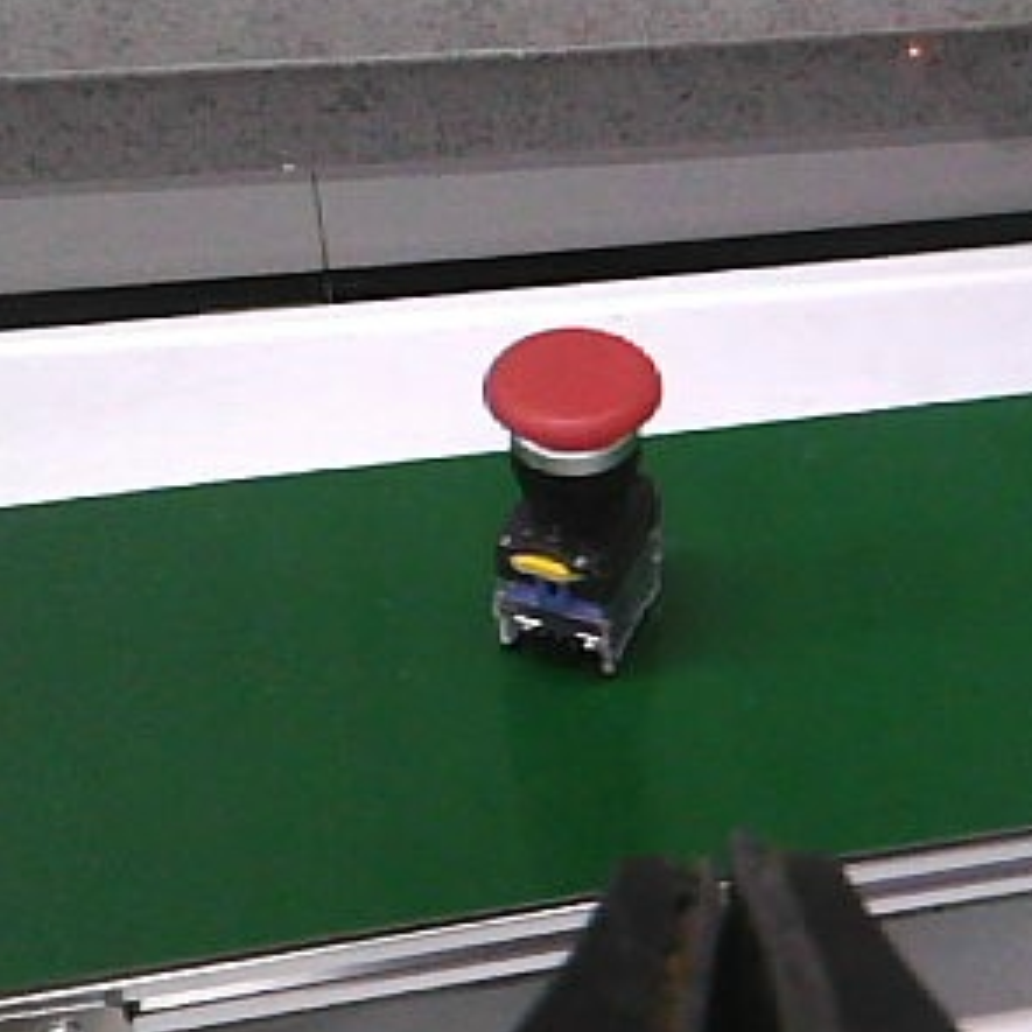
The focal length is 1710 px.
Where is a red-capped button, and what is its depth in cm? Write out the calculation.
Position in the image: (568, 390)
Edges: (484, 390), (659, 390)
Size in the image = 659 - 484 = 175 px
Actual size ≈ 3.7 cm
Depth = focal length × actual size / size in the image = 1710 × 3.7 / 175 = 36.2 cm
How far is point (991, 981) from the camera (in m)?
0.430
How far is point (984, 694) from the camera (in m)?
0.404
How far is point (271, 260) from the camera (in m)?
0.623
